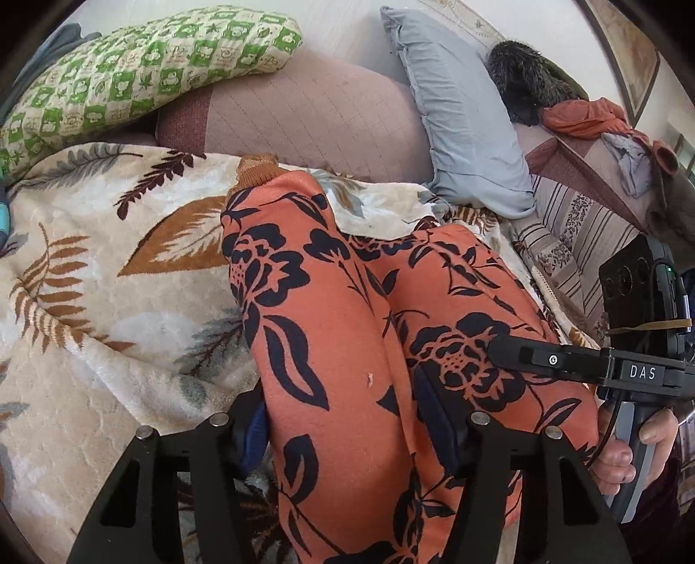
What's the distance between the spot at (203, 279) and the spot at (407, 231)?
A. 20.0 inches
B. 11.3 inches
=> B. 11.3 inches
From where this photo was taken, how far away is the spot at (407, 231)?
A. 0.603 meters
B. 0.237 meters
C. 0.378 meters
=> C. 0.378 meters
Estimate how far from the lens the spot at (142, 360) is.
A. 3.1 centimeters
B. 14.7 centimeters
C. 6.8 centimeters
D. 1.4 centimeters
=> B. 14.7 centimeters
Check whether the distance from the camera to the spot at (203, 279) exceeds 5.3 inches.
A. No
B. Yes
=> B. Yes
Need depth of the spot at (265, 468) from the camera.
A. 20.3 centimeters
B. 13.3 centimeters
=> B. 13.3 centimeters
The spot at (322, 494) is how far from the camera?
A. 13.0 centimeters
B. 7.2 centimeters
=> B. 7.2 centimeters
